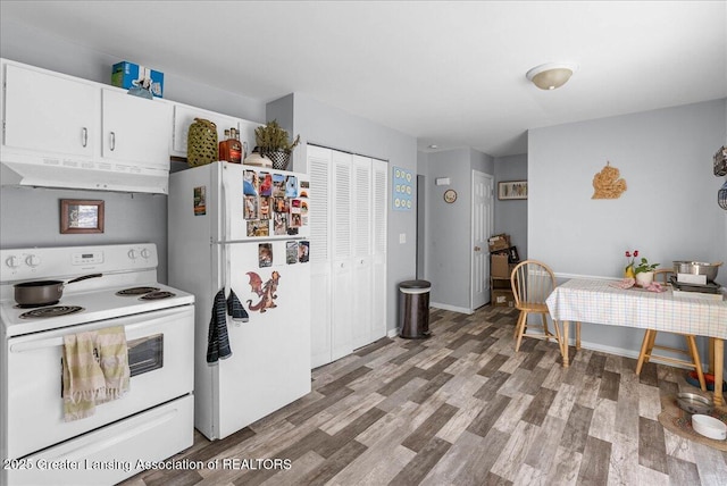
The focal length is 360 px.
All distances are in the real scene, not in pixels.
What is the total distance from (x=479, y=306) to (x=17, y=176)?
215 inches

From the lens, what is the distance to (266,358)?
2494 mm

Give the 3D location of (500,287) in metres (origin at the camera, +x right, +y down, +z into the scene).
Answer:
(2.22, 0.73, 5.85)

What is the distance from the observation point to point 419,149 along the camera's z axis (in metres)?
5.55

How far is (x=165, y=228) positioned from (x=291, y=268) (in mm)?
1036

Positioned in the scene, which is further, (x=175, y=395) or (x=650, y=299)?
(x=650, y=299)

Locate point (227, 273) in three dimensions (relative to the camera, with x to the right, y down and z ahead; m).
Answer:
(-0.85, 0.19, 2.24)

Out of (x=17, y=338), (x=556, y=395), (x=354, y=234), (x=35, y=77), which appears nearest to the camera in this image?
(x=17, y=338)

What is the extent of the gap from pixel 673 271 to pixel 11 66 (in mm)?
5151

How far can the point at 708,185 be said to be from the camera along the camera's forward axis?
3.37 meters

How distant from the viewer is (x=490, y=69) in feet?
8.77

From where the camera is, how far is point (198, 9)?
6.44ft

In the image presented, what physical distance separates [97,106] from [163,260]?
1117 mm

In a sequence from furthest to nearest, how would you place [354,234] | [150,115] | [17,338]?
[354,234] > [150,115] > [17,338]

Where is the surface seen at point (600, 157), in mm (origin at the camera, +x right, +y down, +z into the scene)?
(2552, -924, 3877)

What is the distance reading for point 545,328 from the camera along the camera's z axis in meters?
4.07

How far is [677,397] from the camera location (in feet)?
8.91

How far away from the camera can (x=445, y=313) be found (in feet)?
17.6

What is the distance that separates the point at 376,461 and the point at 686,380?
2.91 meters

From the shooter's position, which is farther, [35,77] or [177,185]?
[177,185]

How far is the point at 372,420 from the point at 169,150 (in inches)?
92.2

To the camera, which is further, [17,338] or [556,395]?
[556,395]

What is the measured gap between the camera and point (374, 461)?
2086mm
